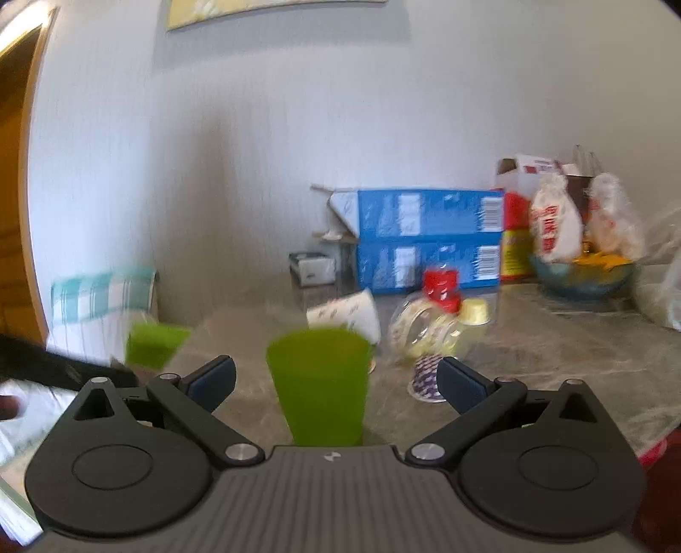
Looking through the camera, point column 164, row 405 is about 0.069 m away.
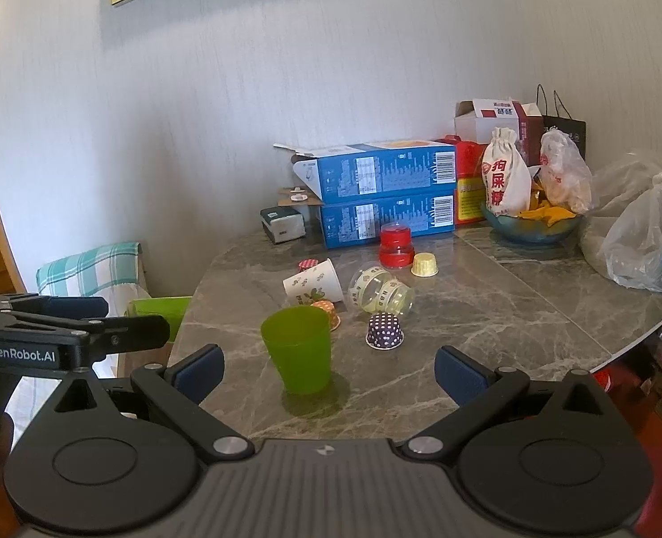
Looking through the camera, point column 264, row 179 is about 0.895 m away.
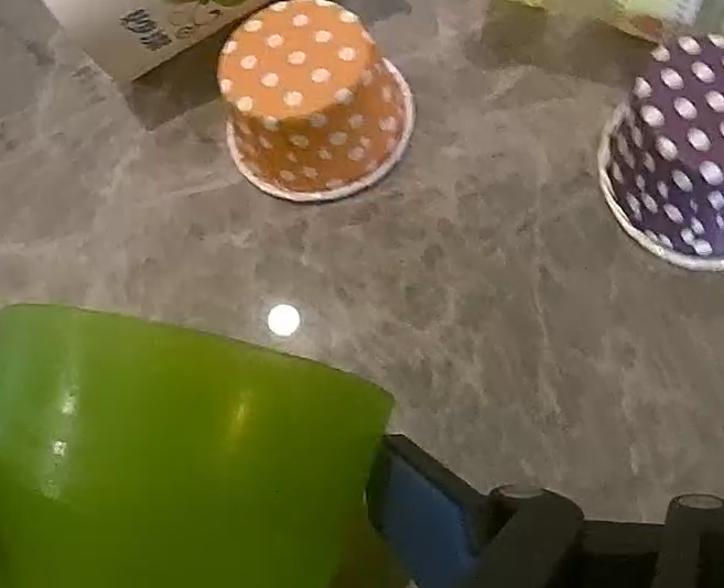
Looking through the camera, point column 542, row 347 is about 0.178 m away.
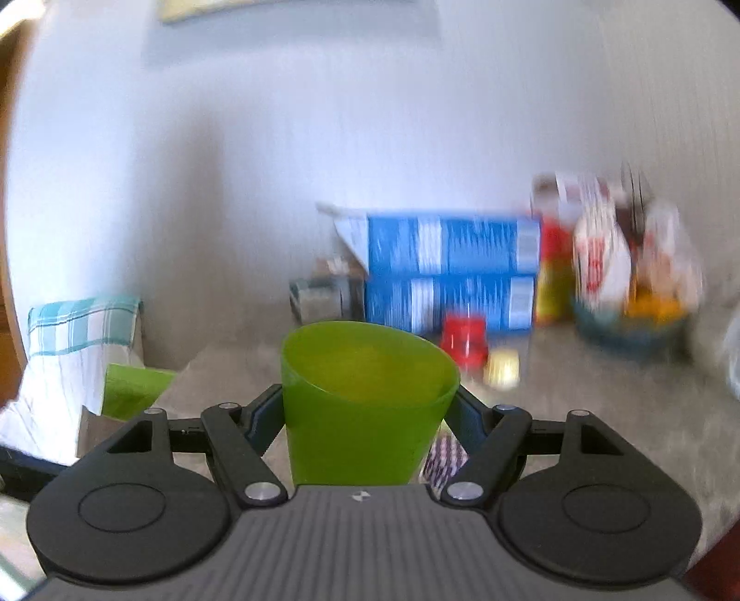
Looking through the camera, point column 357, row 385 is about 0.150 m away.
